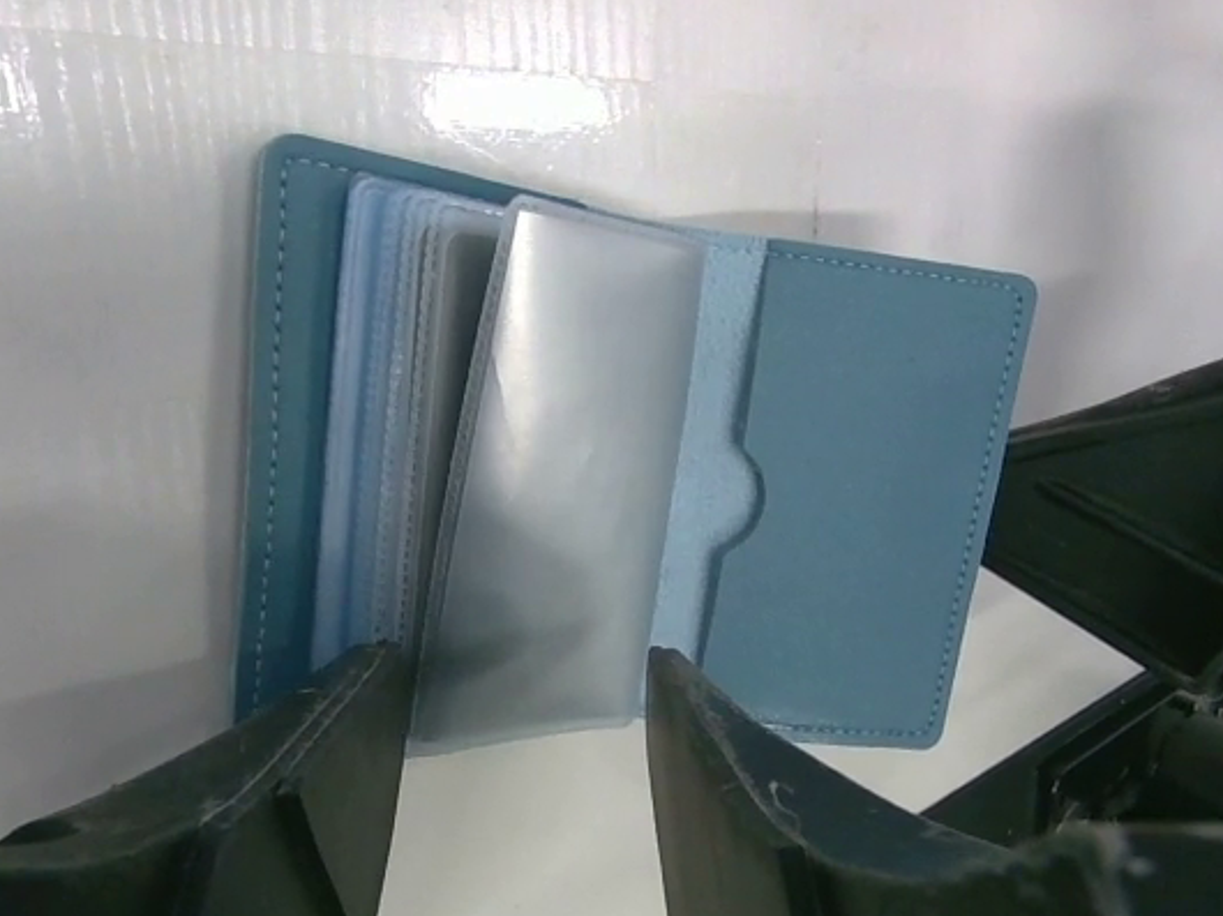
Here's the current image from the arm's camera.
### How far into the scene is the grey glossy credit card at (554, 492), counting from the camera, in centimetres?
15.3

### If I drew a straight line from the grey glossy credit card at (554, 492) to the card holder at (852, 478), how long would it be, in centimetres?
6.0

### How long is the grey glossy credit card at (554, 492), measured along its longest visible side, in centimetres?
9.3

